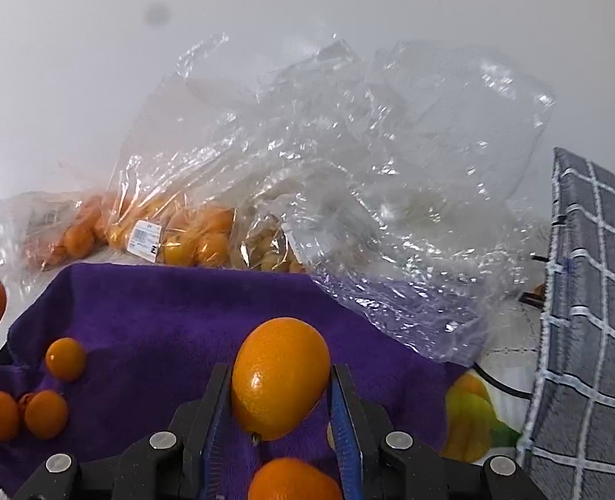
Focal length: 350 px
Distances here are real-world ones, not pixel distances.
* **point (373, 433) distance from point (339, 266):** 16.0 cm
* **camera-to-point (373, 433) distance:** 8.1 cm
* **measured depth of point (447, 166):** 19.7 cm
* **point (388, 186) ↔ point (447, 166) distance:** 5.4 cm
* **camera-to-point (37, 374) distance:** 21.8 cm
* **camera range gap point (22, 199) over point (388, 186):** 8.6 cm
